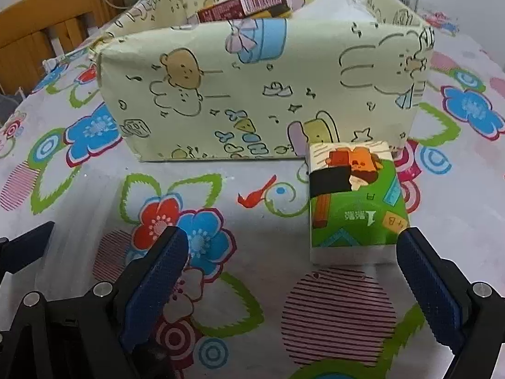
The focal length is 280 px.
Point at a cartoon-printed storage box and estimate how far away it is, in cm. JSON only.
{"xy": [266, 85], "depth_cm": 14.4}
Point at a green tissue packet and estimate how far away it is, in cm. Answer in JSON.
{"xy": [354, 206], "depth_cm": 14.1}
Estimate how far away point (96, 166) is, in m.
0.19
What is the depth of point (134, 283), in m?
0.07
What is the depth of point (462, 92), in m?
0.27
